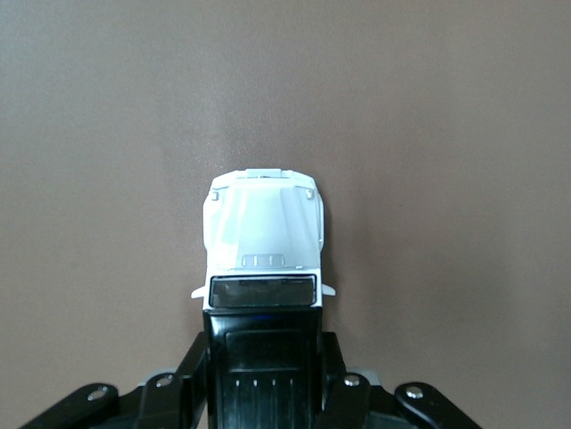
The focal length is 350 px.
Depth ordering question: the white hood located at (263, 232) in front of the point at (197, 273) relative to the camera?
Yes.
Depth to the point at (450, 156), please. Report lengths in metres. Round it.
About 0.17 m.
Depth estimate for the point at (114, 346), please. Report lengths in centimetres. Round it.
About 18 cm.
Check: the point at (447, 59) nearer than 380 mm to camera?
Yes.
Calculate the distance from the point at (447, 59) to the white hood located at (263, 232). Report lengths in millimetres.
About 120 mm.
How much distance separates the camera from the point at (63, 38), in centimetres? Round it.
About 17 cm.
